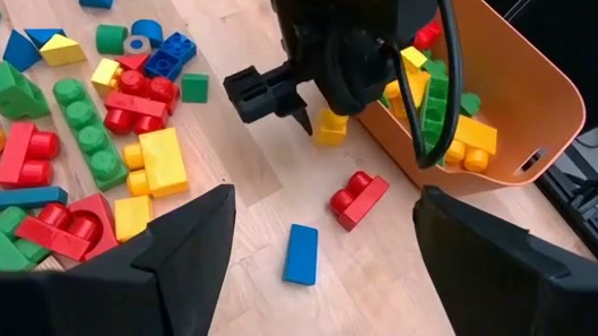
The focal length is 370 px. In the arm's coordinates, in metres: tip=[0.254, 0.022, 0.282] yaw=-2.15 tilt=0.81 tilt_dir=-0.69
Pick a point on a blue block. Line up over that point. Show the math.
Blue block: pixel (300, 266)
Where the gripper would land: (270, 274)
Error right in the picture ~ 0.028 m
Error up in the picture ~ 0.006 m
Picture right, in the arm's axes = (cos(yaw), sin(yaw)) = (cos(-2.15), sin(-2.15)) = (-0.547, -0.837)
Picture up, in the arm's axes = (-sin(yaw), cos(yaw)) = (0.837, -0.547)
Move = error right * picture right + error up * picture up = 0.028 * (-0.547, -0.837) + 0.006 * (0.837, -0.547) = (-0.010, -0.027) m
Target = tip + move = (0.254, 0.022) + (-0.010, -0.027) = (0.244, -0.005) m
Distance to move = sqrt((-0.010)**2 + (-0.027)**2) = 0.029 m
Lined up before moving (within 0.02 m)? 0.029 >= 0.02, so no
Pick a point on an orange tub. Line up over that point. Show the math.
Orange tub: pixel (509, 71)
Where the gripper would land: (270, 274)
Error right in the picture ~ 0.275 m
Error up in the picture ~ 0.223 m
Picture right, in the arm's axes = (cos(yaw), sin(yaw)) = (cos(-2.15), sin(-2.15)) = (-0.547, -0.837)
Picture up, in the arm's axes = (-sin(yaw), cos(yaw)) = (0.837, -0.547)
Move = error right * picture right + error up * picture up = 0.275 * (-0.547, -0.837) + 0.223 * (0.837, -0.547) = (0.036, -0.352) m
Target = tip + move = (0.254, 0.022) + (0.036, -0.352) = (0.290, -0.330) m
Distance to move = sqrt(0.036**2 + (-0.352)**2) = 0.354 m
Lined up before moving (within 0.02 m)? 0.354 >= 0.02, so no
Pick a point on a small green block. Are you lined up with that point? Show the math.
Small green block: pixel (195, 82)
Where the gripper would land: (270, 274)
Error right in the picture ~ -0.097 m
Error up in the picture ~ 0.212 m
Picture right, in the arm's axes = (cos(yaw), sin(yaw)) = (cos(-2.15), sin(-2.15)) = (-0.547, -0.837)
Picture up, in the arm's axes = (-sin(yaw), cos(yaw)) = (0.837, -0.547)
Move = error right * picture right + error up * picture up = -0.097 * (-0.547, -0.837) + 0.212 * (0.837, -0.547) = (0.231, -0.035) m
Target = tip + move = (0.254, 0.022) + (0.231, -0.035) = (0.485, -0.013) m
Distance to move = sqrt(0.231**2 + (-0.035)**2) = 0.234 m
Lined up (within 0.02 m)? 0.234 >= 0.02, so no
